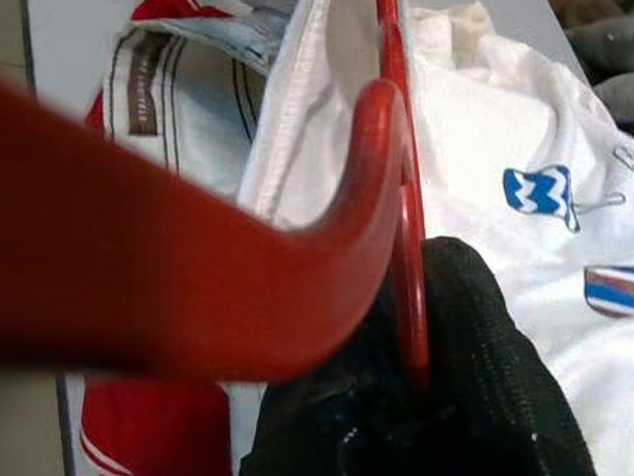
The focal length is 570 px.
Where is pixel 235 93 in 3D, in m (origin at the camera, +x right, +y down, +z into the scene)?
(-0.038, -0.068, 0.269)

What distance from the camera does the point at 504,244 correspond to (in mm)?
257

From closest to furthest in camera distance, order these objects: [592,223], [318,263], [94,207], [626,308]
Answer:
[94,207] → [318,263] → [626,308] → [592,223]

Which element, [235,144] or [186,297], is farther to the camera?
[235,144]

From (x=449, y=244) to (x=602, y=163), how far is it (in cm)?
28.7

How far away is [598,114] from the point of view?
0.378 meters

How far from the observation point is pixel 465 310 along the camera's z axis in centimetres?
6.9

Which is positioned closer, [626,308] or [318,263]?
[318,263]

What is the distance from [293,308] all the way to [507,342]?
0.083 ft

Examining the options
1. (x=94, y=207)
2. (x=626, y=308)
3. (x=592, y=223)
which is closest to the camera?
(x=94, y=207)

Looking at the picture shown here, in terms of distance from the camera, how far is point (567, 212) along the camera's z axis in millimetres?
285

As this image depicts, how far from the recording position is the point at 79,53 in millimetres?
308

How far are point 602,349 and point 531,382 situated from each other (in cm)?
15.3

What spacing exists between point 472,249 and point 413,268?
0.52 inches

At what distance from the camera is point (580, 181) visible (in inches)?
12.09

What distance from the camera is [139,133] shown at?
259 mm

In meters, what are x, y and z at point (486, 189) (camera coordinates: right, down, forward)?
(0.088, -0.025, 0.287)

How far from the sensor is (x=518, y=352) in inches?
2.54

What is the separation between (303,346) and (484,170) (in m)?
0.252

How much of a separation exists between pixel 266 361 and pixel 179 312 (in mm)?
12

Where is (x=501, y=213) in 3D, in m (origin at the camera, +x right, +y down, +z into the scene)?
(0.092, -0.012, 0.276)

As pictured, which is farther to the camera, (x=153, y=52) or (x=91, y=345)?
(x=153, y=52)

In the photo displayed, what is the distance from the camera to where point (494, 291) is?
2.91 inches
